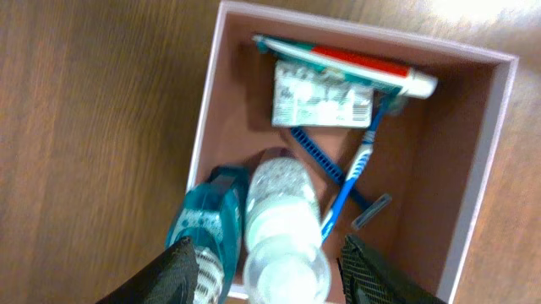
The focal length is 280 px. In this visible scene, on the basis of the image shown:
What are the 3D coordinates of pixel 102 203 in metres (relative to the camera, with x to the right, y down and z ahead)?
(-0.175, 0.052, 0.282)

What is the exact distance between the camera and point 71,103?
27.4 centimetres

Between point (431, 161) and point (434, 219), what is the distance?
51 mm

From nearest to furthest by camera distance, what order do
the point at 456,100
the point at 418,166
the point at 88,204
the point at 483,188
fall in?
the point at 483,188, the point at 456,100, the point at 418,166, the point at 88,204

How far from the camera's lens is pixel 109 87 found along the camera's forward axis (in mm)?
272

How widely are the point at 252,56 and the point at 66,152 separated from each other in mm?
213

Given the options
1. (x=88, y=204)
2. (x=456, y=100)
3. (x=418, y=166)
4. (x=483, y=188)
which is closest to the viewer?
(x=483, y=188)

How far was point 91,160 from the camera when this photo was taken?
279 mm

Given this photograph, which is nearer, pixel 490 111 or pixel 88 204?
pixel 490 111

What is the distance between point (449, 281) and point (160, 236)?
0.846ft

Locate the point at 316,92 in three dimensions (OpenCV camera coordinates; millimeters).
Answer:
(38, -51, 232)

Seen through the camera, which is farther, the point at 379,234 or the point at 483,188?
the point at 379,234

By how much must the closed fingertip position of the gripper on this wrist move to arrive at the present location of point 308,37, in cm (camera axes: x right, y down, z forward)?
(2.8, -11.9, 10.7)

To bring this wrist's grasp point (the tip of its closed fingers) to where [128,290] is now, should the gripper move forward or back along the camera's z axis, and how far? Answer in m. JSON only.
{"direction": "back", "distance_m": 0.035}

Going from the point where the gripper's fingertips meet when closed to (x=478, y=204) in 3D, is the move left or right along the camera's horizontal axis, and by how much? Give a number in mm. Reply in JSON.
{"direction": "right", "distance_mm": 139}

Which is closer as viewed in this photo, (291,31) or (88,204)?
(291,31)

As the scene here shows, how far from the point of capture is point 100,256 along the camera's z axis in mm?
287

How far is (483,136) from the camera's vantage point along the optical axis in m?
0.18

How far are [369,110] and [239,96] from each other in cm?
12.0

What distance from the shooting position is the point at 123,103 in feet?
0.90

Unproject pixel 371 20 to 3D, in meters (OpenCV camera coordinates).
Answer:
(0.096, -0.126, 0.260)

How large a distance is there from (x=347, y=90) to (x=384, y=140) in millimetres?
71

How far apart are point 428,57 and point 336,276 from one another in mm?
221

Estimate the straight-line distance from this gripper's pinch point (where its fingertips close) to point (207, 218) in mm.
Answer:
55

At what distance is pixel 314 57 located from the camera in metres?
0.21

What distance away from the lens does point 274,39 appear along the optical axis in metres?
0.22

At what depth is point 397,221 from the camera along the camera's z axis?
0.27 metres
